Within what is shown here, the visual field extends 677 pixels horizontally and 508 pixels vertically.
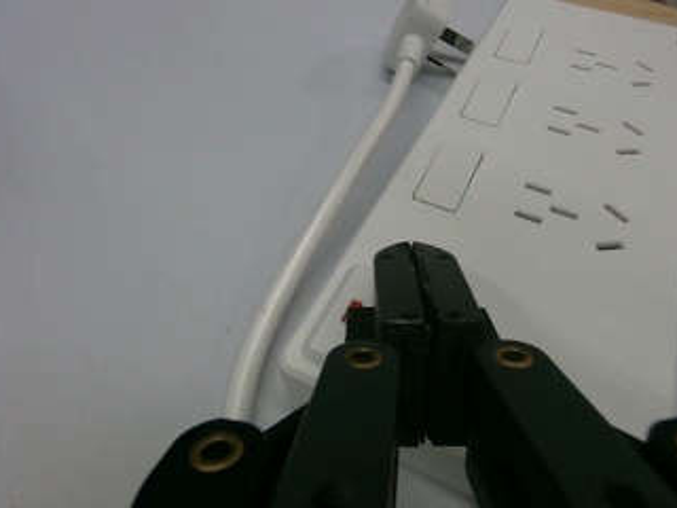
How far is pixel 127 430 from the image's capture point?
4.84 inches

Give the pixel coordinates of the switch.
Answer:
[352,312]

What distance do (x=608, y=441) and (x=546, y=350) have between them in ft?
0.187

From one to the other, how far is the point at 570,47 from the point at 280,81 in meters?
0.129

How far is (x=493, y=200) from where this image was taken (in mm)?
134

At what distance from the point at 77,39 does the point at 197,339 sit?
19.9 cm

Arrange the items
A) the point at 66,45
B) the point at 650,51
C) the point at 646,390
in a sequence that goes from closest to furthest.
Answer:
the point at 646,390 < the point at 650,51 < the point at 66,45

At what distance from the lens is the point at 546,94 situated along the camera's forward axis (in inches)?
6.52

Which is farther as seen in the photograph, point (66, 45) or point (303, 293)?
point (66, 45)

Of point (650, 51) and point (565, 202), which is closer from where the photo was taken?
point (565, 202)

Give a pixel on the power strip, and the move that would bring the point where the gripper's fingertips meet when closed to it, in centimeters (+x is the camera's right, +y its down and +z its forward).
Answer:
[559,191], offset (5.1, -2.5, 2.4)

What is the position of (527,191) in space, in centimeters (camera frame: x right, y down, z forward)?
(5.7, -1.9, 13.6)

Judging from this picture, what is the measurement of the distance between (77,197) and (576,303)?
0.563 feet

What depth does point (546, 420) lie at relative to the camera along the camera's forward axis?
5.5cm

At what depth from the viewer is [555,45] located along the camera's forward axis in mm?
186

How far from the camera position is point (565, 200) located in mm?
133

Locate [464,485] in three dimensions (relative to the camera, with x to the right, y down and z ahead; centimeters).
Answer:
(2.5, 4.5, 8.8)

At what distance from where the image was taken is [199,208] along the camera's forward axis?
0.558 ft

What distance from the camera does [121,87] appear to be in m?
0.219
